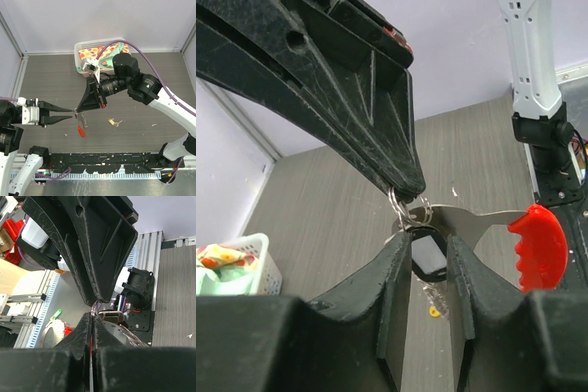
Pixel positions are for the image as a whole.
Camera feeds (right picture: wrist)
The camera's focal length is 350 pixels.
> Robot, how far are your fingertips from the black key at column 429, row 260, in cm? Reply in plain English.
The gap between the jaw tips and the black key at column 429, row 260 is about 2.5 cm.
